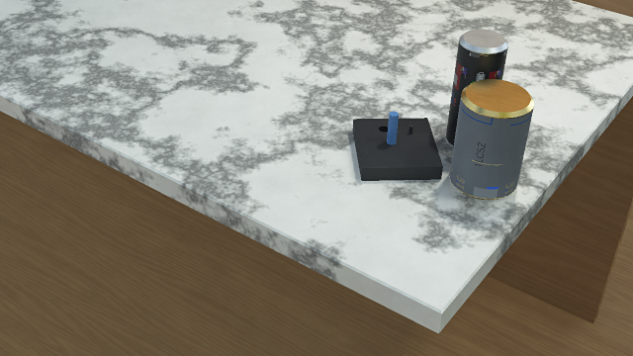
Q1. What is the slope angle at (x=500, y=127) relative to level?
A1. About 90 degrees

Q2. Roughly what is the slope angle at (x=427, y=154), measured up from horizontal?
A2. About 0 degrees

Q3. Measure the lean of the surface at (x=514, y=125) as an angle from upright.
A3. About 0 degrees

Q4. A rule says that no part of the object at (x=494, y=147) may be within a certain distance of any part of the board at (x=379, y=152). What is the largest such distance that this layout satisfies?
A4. About 0.9 cm

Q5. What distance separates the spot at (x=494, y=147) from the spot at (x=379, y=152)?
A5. About 13.6 cm

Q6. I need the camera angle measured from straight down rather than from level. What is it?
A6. About 54 degrees

